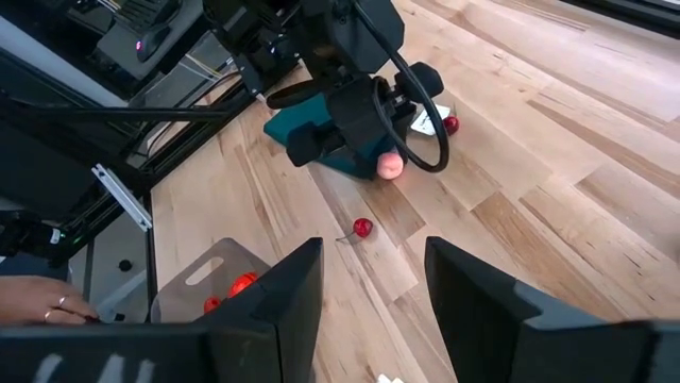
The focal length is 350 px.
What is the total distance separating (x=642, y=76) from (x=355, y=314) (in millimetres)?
392

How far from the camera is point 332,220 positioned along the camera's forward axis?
0.458 meters

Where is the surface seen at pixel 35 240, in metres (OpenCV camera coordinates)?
(-0.647, 0.103, 0.709)

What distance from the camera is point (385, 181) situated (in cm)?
44.6

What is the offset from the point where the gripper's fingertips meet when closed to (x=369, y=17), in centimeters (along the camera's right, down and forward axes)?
(0.7, -15.3, 15.7)

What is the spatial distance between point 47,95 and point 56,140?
286.4 cm

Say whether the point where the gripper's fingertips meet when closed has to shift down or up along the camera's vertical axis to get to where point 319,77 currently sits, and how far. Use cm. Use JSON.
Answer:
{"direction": "up", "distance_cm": 13.5}

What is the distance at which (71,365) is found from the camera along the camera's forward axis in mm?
37

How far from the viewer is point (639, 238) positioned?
0.953 feet

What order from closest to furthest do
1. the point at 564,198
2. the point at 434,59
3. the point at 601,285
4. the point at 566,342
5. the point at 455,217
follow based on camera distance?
the point at 566,342
the point at 601,285
the point at 564,198
the point at 455,217
the point at 434,59

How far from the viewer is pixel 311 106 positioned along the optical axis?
0.575 metres

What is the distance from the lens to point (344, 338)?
371 millimetres

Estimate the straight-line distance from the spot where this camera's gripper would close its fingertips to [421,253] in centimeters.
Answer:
28.1

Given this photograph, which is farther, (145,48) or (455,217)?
(145,48)

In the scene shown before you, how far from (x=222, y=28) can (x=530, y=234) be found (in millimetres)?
543

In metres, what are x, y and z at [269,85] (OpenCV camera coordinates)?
(-0.154, -0.209, 0.683)

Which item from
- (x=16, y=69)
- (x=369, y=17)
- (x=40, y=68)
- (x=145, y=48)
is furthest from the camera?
(x=40, y=68)

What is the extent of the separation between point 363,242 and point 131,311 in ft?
6.266

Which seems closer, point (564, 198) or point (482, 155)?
point (564, 198)

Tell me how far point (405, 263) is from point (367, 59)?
21.7 centimetres

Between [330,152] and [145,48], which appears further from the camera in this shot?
[145,48]

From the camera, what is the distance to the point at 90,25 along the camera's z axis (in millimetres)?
3126

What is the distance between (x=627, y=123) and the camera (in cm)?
33.9

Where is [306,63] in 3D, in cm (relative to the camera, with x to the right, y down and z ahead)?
(-4.1, -13.1, 35.2)

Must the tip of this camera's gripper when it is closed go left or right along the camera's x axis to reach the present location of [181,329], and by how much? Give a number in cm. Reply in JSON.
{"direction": "left", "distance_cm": 2.8}

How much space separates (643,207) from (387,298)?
0.249m

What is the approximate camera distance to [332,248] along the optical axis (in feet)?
1.430
